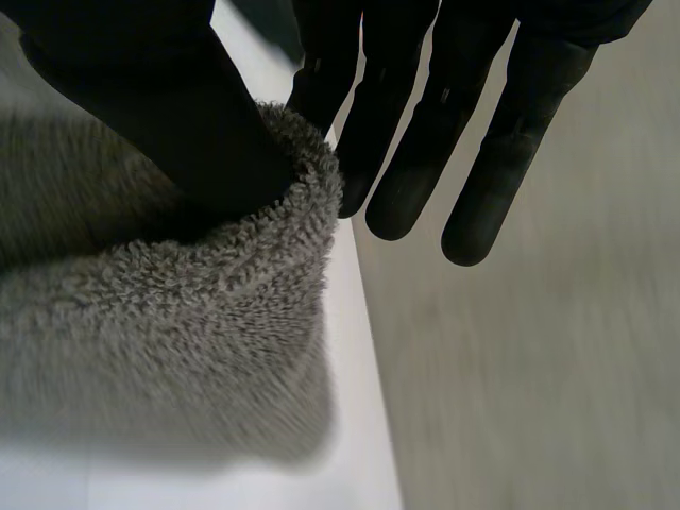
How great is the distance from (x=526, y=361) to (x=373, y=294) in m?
0.232

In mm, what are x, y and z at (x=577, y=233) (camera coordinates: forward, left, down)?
(517, -300, -23)

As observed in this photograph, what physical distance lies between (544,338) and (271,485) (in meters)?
0.386

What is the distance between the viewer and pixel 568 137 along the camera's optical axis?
52.4cm

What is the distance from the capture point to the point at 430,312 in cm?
60.4

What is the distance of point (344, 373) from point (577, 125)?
42.1 cm

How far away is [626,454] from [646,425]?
41mm

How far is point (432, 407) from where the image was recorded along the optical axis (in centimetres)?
58.8

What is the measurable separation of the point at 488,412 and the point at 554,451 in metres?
0.085

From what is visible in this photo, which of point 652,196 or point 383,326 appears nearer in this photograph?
point 652,196

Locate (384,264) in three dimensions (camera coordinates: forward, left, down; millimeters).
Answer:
(646, -73, 19)

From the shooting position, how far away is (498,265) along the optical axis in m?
0.563

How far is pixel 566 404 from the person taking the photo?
512 mm

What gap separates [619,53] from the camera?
1.625ft

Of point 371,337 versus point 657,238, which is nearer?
point 657,238

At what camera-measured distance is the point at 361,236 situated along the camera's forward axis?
667 mm

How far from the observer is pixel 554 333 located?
526 millimetres

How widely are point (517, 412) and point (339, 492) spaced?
0.270 meters

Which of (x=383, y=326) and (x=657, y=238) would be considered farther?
(x=383, y=326)

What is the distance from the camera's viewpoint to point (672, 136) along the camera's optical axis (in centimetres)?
47.1

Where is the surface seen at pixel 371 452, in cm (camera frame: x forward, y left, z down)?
(50.2, -4.2, 24.2)
